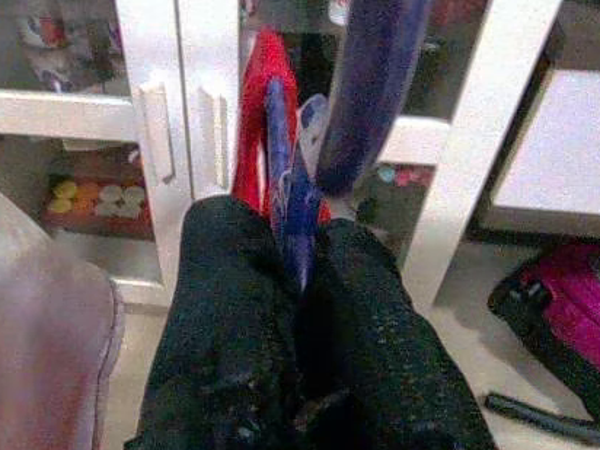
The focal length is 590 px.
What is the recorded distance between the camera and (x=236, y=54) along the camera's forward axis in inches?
23.23

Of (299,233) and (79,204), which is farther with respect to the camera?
(79,204)

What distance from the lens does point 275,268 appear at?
74 millimetres

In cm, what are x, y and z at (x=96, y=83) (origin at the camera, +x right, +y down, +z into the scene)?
(-25.5, -17.7, 70.9)

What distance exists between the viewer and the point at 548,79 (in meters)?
0.617

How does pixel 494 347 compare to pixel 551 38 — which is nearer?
pixel 551 38

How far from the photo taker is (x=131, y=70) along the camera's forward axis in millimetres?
607

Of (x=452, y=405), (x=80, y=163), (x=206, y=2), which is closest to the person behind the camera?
(x=452, y=405)

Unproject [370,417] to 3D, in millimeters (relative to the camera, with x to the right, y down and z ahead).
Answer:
(7, 19, 61)

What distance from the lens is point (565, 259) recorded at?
0.955 metres

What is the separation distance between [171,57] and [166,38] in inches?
0.91

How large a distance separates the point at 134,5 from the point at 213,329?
0.557m

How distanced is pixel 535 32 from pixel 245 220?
568mm

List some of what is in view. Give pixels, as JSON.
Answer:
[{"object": "purple hanger", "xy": [375, 12]}]

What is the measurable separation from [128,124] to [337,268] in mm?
680

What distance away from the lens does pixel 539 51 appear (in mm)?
618

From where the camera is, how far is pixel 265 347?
62 mm

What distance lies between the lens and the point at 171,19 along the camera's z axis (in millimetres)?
561
